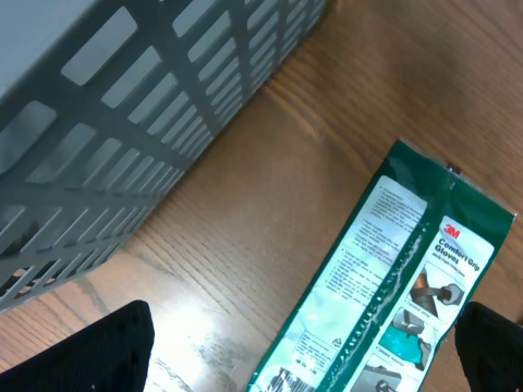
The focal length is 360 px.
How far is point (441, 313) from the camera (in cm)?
32.3
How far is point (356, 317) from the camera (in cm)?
31.8
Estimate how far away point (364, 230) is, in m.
0.33
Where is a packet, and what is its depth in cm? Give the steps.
Position in the image: (424, 232)
Edges: (322, 264), (442, 336)
Apparent size = √((442 - 322)² + (336 - 264)²) = 140 px
Physical size ≈ 12.8 cm
Distance = focal length × physical size / apparent size = 360 × 12.8 / 140 = 32.9 cm
